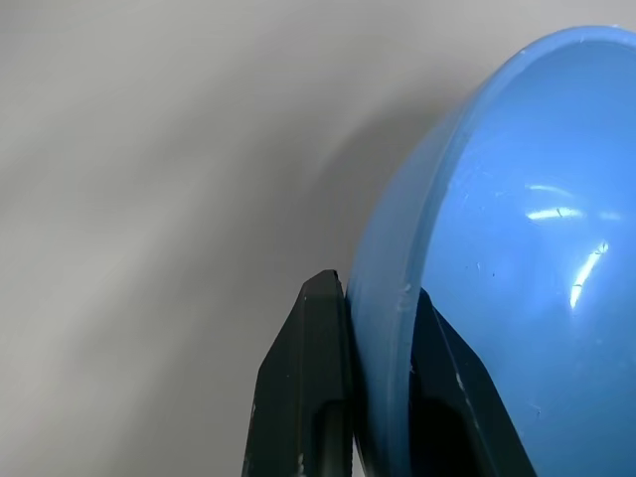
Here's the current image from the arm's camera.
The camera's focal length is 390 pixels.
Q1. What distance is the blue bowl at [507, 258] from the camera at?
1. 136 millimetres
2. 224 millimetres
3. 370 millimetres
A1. 1.

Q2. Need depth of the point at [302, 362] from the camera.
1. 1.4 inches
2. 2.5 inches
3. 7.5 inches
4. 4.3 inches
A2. 2.

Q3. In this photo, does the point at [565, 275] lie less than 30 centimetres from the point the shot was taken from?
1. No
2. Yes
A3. 2.

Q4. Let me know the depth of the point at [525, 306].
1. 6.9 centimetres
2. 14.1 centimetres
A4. 2.

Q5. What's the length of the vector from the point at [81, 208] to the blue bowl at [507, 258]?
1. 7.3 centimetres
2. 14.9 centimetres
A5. 2.

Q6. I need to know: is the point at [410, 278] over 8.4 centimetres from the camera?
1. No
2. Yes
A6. 1.

